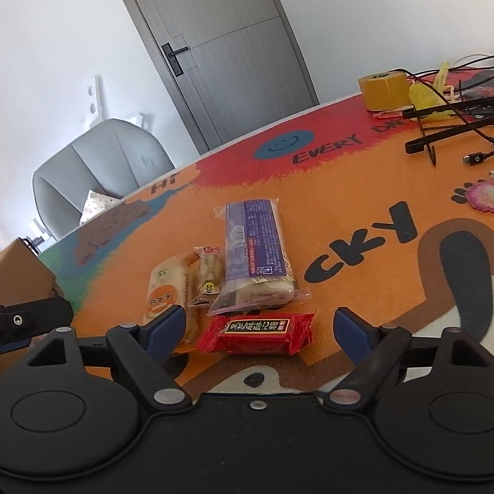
[request] What are the camera-frame x, y, z coordinates of the red packet, in centimetres? The axes are x right, y down, z forward.
[reply] [1.1, 5.3, 16.3]
